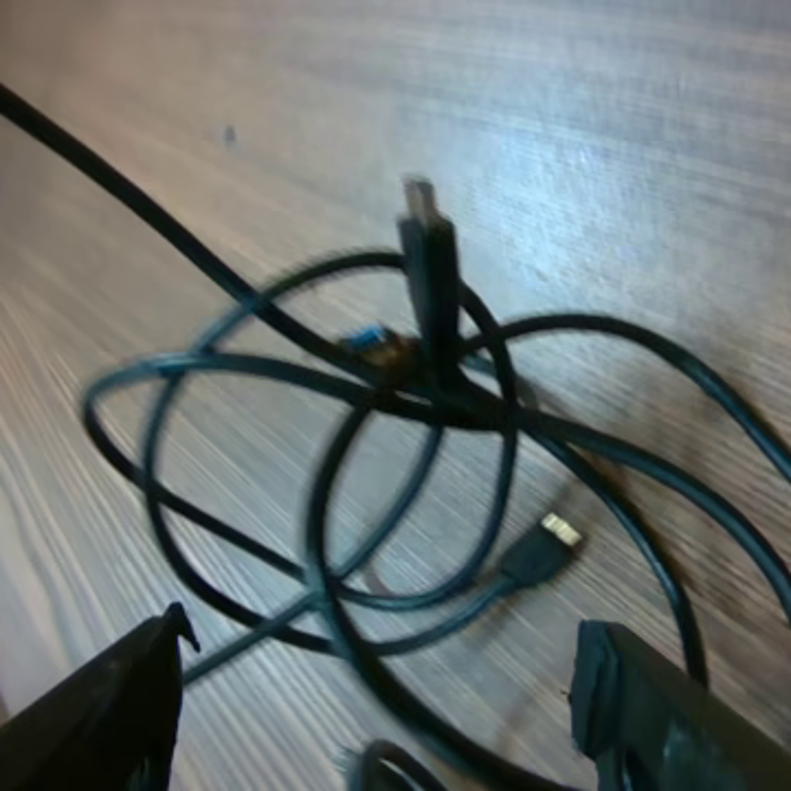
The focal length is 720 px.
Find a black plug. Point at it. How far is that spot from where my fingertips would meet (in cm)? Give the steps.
Where the fingertips would meet: pixel (386, 655), depth ≈ 9.5 cm
Black plug: pixel (539, 552), depth ≈ 23.4 cm
Forward = object depth - fingertip depth = 23.4 - 9.5 = 13.9 cm
Right of the fingertips ≈ 5.0 cm
Down from the fingertips ≈ 1.7 cm
Straight-line distance = √(forward² + right² + down²) = √(13.9² + 5.0² + 1.7²) = 14.9 cm
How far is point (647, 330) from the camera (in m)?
0.223
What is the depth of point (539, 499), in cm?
24.1
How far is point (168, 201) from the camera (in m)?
0.412
